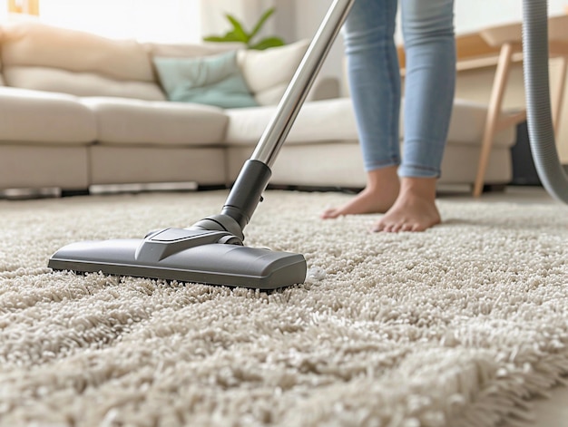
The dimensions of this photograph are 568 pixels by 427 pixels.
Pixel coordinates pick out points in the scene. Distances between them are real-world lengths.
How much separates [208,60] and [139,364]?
9.73ft

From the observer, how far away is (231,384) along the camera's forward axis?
14.0 inches

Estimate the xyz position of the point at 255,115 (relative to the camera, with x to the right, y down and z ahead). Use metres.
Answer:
(-0.12, -0.40, 2.59)

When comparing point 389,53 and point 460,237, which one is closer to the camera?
point 460,237

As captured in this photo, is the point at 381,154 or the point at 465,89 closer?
the point at 381,154

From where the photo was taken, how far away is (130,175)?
2.43 m

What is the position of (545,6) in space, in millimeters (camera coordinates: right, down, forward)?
(426, -336, 1020)

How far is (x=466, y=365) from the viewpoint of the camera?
37 centimetres

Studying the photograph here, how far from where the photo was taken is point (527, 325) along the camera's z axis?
460 mm

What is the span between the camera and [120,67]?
3047mm

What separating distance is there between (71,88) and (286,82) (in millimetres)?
1002

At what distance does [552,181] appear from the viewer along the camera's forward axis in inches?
44.1

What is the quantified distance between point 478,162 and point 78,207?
1.53 metres

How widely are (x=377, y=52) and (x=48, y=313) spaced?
39.7 inches

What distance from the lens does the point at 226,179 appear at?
277 cm

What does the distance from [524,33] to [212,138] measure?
177cm

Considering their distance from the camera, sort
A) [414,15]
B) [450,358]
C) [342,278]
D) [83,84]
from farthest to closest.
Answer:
[83,84]
[414,15]
[342,278]
[450,358]

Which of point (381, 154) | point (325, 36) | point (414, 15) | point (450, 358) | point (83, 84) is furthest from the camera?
point (83, 84)

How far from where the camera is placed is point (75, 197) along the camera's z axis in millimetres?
2193

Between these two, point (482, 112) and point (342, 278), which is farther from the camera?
point (482, 112)

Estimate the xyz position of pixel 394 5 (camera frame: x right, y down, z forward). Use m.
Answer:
(0.23, -0.44, 1.33)

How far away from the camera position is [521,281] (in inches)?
25.0

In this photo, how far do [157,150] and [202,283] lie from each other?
200cm
